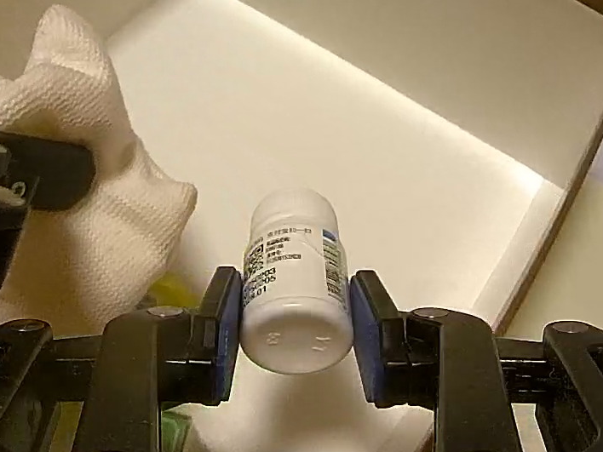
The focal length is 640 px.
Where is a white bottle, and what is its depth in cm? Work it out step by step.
Location: (295, 306)
Edge pixels: (245, 281), (347, 281)
Size in pixels = 347 - 245 = 102 px
Physical size: about 2.0 cm
Distance from the camera = focal length * physical size / size in pixels = 640 * 2.0 / 102 = 12.5 cm
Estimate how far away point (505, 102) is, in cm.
28.5
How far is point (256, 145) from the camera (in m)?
0.302
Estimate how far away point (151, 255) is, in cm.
16.2
